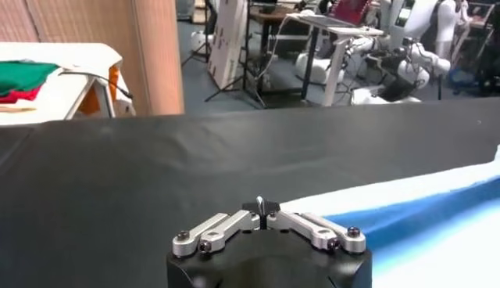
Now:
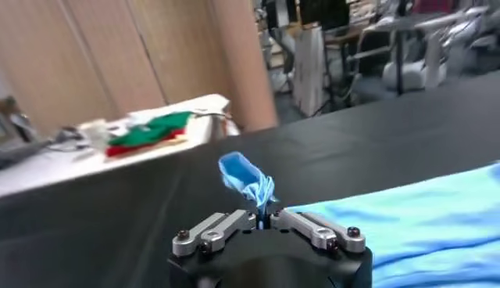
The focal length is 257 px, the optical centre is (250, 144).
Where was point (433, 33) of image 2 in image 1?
[342, 40]
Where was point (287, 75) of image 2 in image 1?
[206, 37]
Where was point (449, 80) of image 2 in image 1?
[345, 82]
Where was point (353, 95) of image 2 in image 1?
[266, 75]
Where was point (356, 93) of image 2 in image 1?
[269, 74]
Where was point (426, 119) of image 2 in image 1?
[313, 145]
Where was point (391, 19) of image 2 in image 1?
[313, 13]
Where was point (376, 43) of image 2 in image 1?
[296, 30]
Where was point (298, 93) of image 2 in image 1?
[214, 60]
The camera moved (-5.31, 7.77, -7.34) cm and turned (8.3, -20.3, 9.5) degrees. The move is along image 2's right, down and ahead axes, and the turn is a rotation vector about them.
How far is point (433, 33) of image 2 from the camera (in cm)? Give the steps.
Match in image 1: (342, 40)
Lens distortion: small
With the camera's turn undone = (342, 40) rotated by (-8.3, 20.3, -9.5) degrees = (435, 42)
Disparity in y = 42 - 33 = 9 px, too small to triangulate
Depth by eye: about 145.3 cm
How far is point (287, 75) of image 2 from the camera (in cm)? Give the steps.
Match in image 1: (206, 37)
Lens distortion: small
With the camera's turn undone = (206, 37) rotated by (-8.3, 20.3, -9.5) degrees = (284, 80)
Disparity in y = 80 - 75 = 5 px, too small to triangulate
Depth by eye: about 369.9 cm
